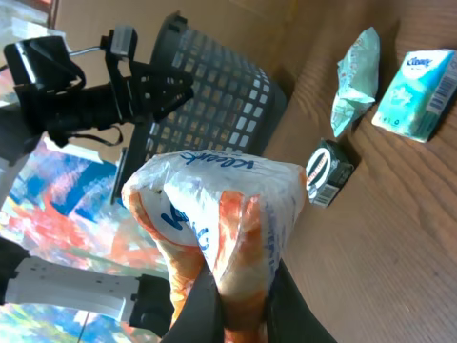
estimated width of the green-and-white Kleenex tissue pack ... 5.1 centimetres
camera depth of the green-and-white Kleenex tissue pack ... 24.7 centimetres
the teal packet near <358, 66> depth estimate ... 34.8 centimetres
